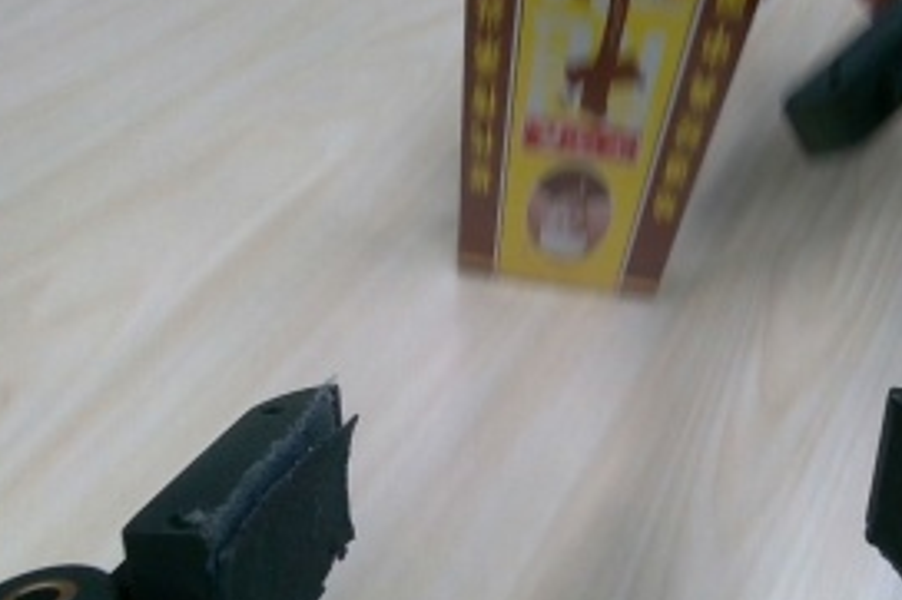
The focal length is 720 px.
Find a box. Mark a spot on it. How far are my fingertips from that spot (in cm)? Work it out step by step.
Where the fingertips would meet: at (608, 432), depth ≈ 11.4 cm
Box: at (598, 61), depth ≈ 16.2 cm
Ahead = object depth − fingertip depth = 16.2 − 11.4 = 4.8 cm
Right of the fingertips ≈ 0.2 cm
Down from the fingertips ≈ -8.1 cm
Total distance = √(ahead² + right² + down²) = √(4.8² + 0.2² + (-8.1)²) = 9.4 cm
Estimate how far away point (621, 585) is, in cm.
16.5
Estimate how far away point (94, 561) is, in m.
0.154
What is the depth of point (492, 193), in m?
0.191
